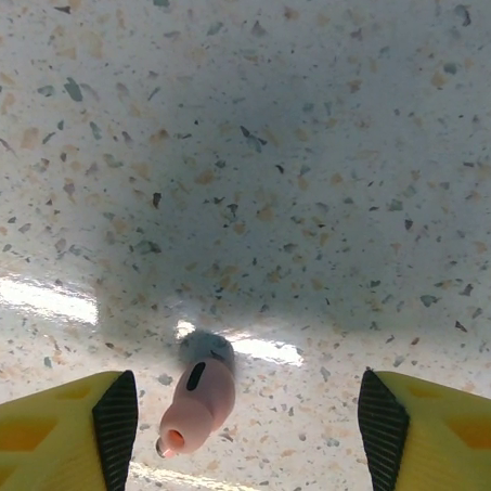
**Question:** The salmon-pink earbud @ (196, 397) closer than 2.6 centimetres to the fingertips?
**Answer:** yes

